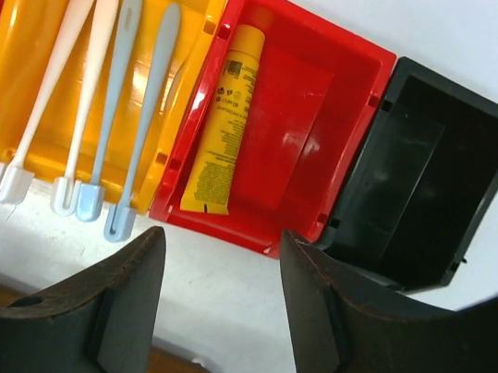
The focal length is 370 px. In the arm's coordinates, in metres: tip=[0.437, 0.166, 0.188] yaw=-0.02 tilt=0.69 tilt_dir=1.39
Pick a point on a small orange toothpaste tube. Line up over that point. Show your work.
Small orange toothpaste tube: at (206, 194)
Going straight down, the gripper lands at: (201, 182)
Gap right in the picture: about 0.004 m
Gap up in the picture: about -0.011 m
Picture right, in the arm's axes = (cos(yaw), sin(yaw)) = (cos(-0.02), sin(-0.02)) = (1.000, -0.020)
Picture up, in the arm's axes = (-sin(yaw), cos(yaw)) = (0.020, 1.000)
Move = gap right * picture right + gap up * picture up = 0.004 * (1.000, -0.020) + (-0.011) * (0.020, 1.000) = (0.004, -0.011) m
Target = tip + move = (0.437, 0.166) + (0.004, -0.011) = (0.441, 0.155) m
Length of the move = sqrt(0.004^2 + (-0.011)^2) = 0.012 m
Lined up before the move (within 0.02 m)? 0.012 < 0.02, so yes
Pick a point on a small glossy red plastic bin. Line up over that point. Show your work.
Small glossy red plastic bin: at (323, 76)
Going straight down, the gripper lands at: (201, 182)
Gap right in the picture: about 0.109 m
Gap up in the picture: about 0.085 m
Picture right, in the arm's axes = (cos(yaw), sin(yaw)) = (cos(-0.02), sin(-0.02)) = (1.000, -0.020)
Picture up, in the arm's axes = (-sin(yaw), cos(yaw)) = (0.020, 1.000)
Move = gap right * picture right + gap up * picture up = 0.109 * (1.000, -0.020) + 0.085 * (0.020, 1.000) = (0.111, 0.083) m
Target = tip + move = (0.437, 0.166) + (0.111, 0.083) = (0.548, 0.249) m
Length of the move = sqrt(0.111^2 + 0.083^2) = 0.139 m
Lined up before the move (within 0.02 m)? 0.139 >= 0.02, so no
